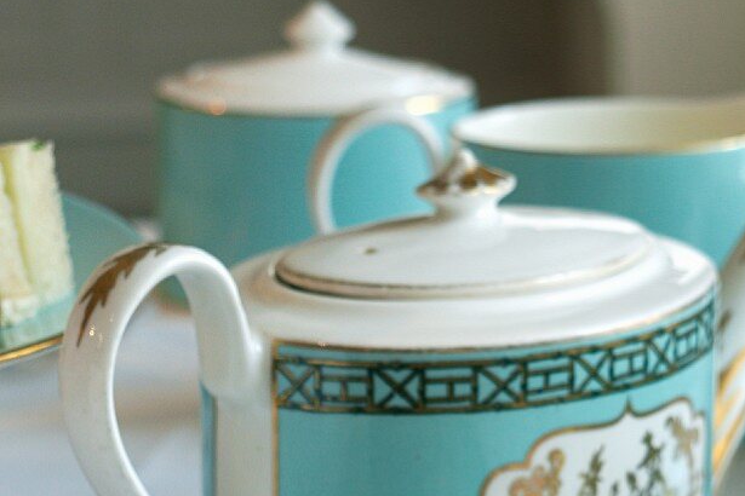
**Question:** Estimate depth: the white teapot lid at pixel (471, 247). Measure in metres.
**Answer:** 0.559 metres

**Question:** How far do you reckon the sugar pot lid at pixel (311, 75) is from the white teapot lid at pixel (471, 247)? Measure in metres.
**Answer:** 0.312 metres

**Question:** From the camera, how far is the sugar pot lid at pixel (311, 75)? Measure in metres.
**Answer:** 0.853 metres

